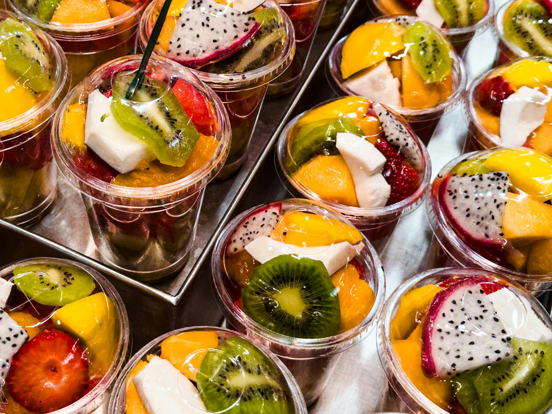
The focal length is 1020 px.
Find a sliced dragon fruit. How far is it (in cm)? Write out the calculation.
Pixel: (463, 331)
Endpoints: (447, 377), (480, 280)
Size in pixels = √((480 - 447)² + (377 - 280)²) = 102 px
Real size ≈ 5.1 cm
Distance = focal length × real size / size in pixels = 1020 × 5.1 / 102 = 51.0 cm
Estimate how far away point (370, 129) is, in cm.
61.1
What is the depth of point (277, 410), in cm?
48.2
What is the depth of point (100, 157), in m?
0.541
